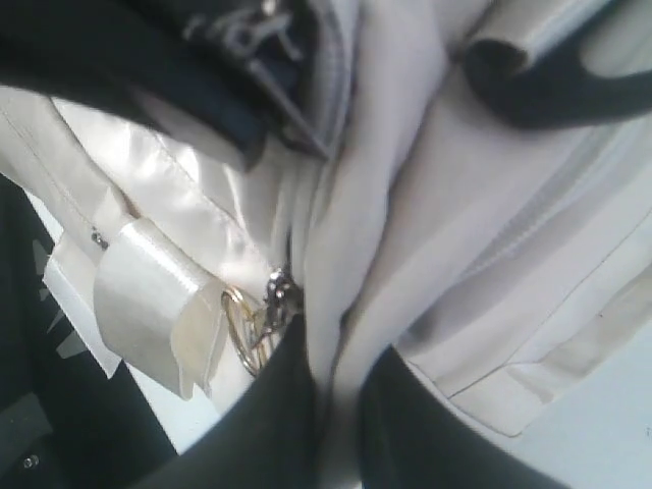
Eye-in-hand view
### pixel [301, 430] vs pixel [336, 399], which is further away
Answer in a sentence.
Pixel [336, 399] lies farther out.

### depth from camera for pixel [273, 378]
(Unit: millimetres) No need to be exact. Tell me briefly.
Roughly 88 millimetres.

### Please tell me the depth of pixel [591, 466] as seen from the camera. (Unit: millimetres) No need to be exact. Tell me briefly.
234 millimetres.

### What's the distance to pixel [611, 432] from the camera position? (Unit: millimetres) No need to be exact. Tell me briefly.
Maybe 231 millimetres.

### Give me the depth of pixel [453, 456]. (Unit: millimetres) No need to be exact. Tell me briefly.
Estimated at 65 millimetres.

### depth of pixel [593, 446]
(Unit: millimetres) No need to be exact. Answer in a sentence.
It's roughly 233 millimetres from the lens.

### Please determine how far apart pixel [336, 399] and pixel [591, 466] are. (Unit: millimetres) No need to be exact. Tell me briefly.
Roughly 200 millimetres.

